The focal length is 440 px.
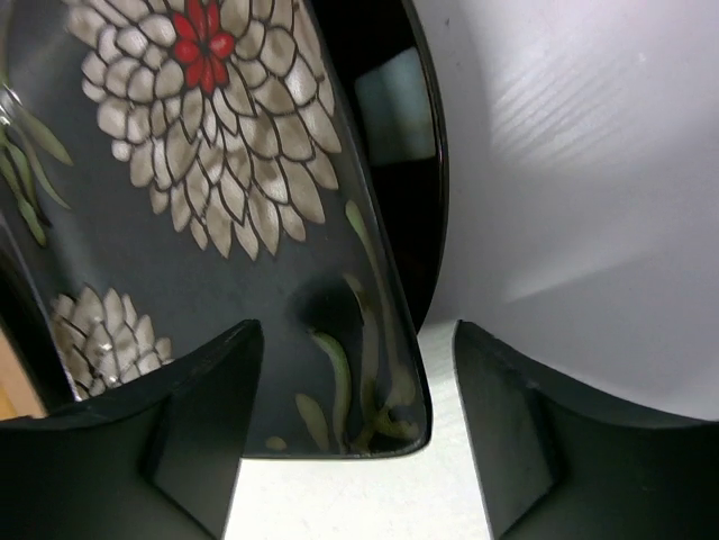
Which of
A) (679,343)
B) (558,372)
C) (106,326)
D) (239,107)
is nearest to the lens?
(558,372)

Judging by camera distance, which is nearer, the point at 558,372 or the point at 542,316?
the point at 558,372

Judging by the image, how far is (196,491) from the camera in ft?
0.30

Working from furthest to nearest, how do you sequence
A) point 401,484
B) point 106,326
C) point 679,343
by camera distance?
point 106,326
point 401,484
point 679,343

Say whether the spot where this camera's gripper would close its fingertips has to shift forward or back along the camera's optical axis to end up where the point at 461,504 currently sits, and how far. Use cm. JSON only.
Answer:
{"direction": "forward", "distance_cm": 2.7}

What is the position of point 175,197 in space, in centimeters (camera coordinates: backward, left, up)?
(-17.2, 7.0, 2.7)

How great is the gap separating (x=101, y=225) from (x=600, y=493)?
0.21m

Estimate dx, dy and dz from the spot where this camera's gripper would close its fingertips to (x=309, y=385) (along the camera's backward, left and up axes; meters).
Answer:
(-0.003, 0.016, -0.019)

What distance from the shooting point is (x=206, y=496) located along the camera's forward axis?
0.319 feet

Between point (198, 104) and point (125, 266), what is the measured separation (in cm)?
8.9

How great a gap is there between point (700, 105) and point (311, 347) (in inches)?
4.93

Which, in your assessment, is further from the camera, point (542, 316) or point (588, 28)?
point (542, 316)

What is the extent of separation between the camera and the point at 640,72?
0.349 feet

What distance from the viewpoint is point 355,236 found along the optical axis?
4.91 inches

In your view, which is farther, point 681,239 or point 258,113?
point 258,113

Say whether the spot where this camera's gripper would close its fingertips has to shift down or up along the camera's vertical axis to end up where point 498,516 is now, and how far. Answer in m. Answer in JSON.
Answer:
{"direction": "down", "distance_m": 0.037}

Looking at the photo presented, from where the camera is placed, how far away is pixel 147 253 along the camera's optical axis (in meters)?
0.19

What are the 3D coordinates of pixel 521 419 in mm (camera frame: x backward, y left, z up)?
(-86, -33, -30)

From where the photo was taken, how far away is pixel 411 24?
111mm

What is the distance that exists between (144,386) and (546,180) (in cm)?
11.4

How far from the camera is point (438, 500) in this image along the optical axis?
7.13 inches

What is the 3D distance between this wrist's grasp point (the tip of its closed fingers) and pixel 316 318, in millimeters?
14

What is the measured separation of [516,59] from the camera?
0.390 ft

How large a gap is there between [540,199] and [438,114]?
0.04 meters

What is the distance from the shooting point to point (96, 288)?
0.692 feet

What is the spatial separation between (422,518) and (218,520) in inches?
4.48

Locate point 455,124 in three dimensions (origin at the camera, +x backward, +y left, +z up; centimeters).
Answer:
(-13.2, -3.0, 4.3)
